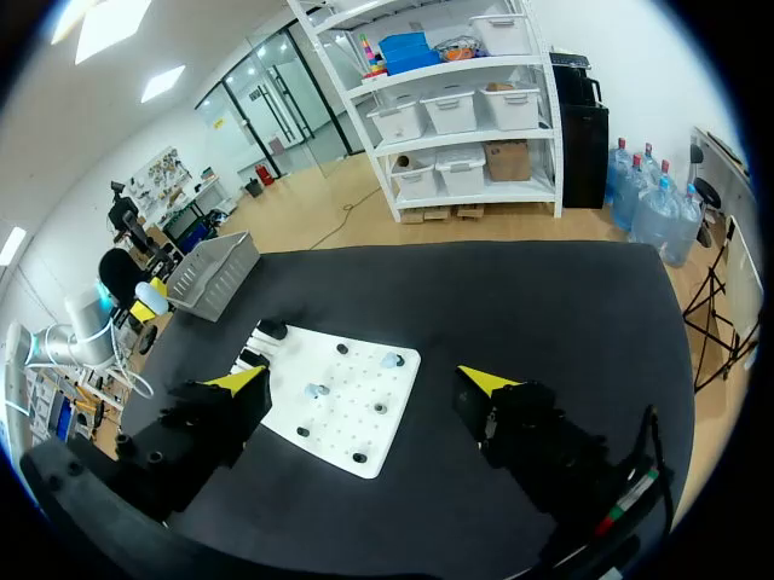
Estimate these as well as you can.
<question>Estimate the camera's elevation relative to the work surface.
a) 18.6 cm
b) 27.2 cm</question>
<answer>b</answer>
